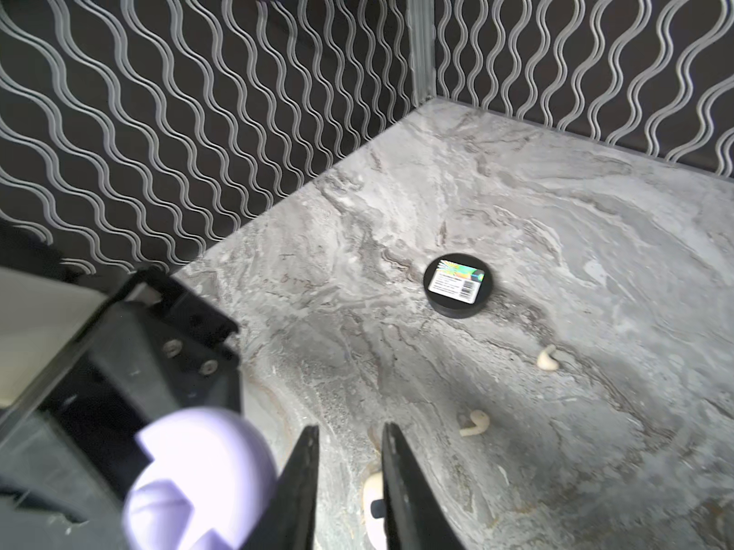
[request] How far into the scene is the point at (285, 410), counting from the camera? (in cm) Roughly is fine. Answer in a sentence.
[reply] Relative to the camera, the point at (285, 410) sits at a depth of 35 cm.
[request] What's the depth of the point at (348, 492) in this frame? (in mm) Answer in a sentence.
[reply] From where the picture was taken, the point at (348, 492) is about 296 mm away.
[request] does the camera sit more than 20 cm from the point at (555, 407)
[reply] Yes
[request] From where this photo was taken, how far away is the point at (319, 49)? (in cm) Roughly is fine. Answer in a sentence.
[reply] Seen from the camera, the point at (319, 49) lies at a depth of 56 cm.
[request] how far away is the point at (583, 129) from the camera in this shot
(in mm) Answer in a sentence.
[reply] The distance from the camera to the point at (583, 129) is 555 mm.
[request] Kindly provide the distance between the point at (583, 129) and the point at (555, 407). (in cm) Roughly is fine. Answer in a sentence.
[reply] The distance separating the point at (583, 129) and the point at (555, 407) is roughly 48 cm.
